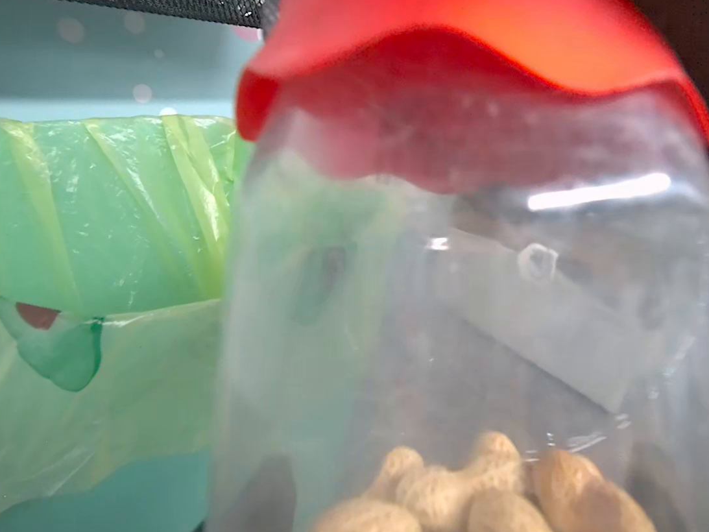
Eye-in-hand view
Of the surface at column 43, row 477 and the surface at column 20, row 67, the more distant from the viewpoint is the surface at column 20, row 67.
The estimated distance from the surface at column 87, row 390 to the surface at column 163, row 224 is 19.6 centimeters.
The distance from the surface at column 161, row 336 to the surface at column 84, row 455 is 4.2 centimeters.
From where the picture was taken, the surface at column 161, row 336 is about 16.4 centimeters away.
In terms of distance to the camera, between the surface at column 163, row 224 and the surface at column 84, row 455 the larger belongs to the surface at column 163, row 224.
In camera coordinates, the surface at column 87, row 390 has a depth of 15.9 centimeters.
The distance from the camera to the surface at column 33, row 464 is 15.9 centimeters.
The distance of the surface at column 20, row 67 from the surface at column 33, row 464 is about 45.8 centimeters.
